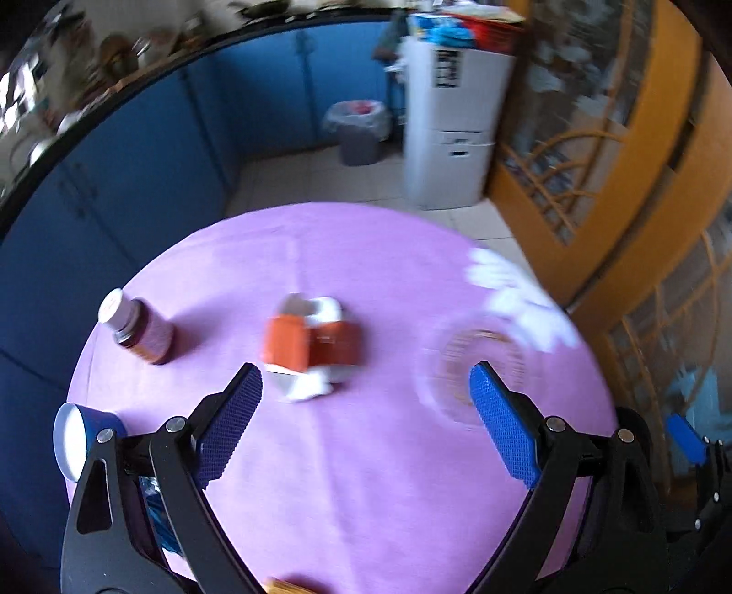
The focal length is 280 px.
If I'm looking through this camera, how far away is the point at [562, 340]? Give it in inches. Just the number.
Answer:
7.2
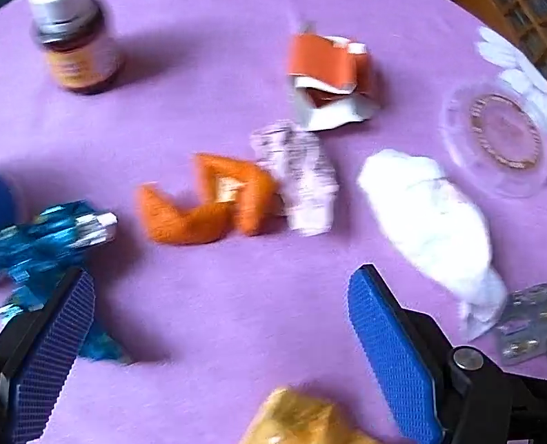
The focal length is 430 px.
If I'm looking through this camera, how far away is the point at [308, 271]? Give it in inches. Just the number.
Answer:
8.0
